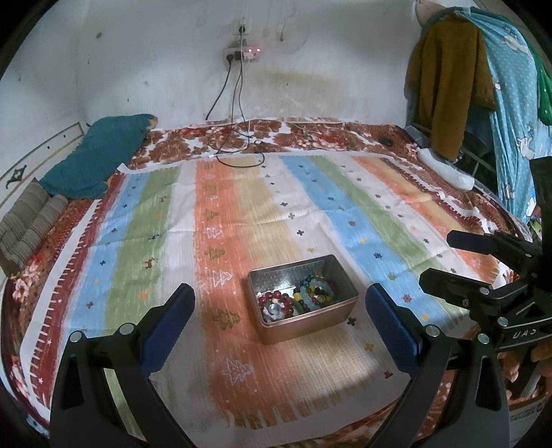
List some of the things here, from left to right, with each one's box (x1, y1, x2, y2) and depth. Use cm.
- striped bedsheet: [21, 151, 498, 448]; 46.2 cm
- white power strip: [223, 45, 262, 63]; 76.5 cm
- metal rectangular tin: [247, 255, 359, 344]; 32.9 cm

